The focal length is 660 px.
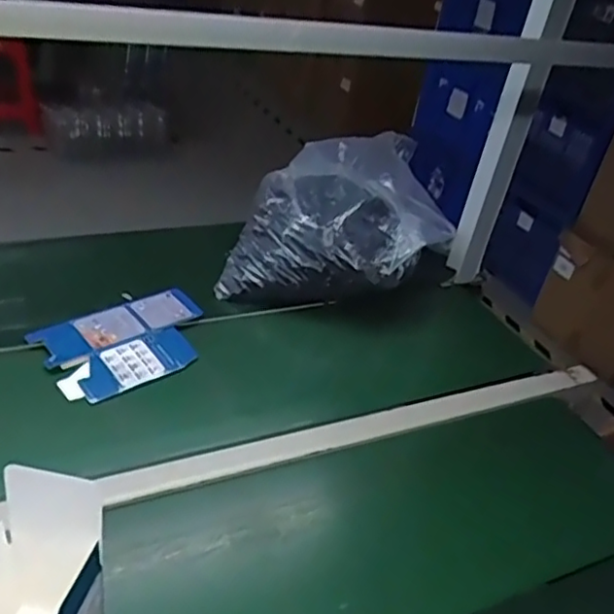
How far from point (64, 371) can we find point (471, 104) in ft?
6.590

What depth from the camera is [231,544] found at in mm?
690

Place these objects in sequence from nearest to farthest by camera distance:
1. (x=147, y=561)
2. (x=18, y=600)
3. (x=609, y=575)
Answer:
1. (x=18, y=600)
2. (x=147, y=561)
3. (x=609, y=575)

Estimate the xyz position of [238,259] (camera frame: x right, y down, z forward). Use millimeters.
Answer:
(-108, -74, 1030)

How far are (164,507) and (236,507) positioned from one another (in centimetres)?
7.8

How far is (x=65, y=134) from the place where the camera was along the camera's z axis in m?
2.525

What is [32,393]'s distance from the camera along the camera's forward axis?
0.818 meters

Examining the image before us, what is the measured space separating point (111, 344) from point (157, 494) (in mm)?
247

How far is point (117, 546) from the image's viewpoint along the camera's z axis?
66.4cm

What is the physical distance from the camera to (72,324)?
894 mm

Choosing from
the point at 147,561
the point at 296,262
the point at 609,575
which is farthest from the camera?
the point at 296,262

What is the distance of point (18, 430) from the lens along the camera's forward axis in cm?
78.9

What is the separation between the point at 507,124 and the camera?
1.003m

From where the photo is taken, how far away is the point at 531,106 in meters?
1.026

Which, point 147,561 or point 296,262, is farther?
point 296,262

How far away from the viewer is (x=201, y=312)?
97.0cm

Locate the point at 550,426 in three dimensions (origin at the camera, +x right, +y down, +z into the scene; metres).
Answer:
(0.356, 0.176, 0.959)

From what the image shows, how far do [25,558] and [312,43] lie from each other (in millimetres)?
484

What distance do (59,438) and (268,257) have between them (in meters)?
0.400

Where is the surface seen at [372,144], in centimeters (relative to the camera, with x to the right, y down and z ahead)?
(11.4, -28.2, 113.6)

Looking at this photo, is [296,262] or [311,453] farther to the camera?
[296,262]

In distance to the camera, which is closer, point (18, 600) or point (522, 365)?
point (18, 600)

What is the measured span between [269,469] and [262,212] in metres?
0.439
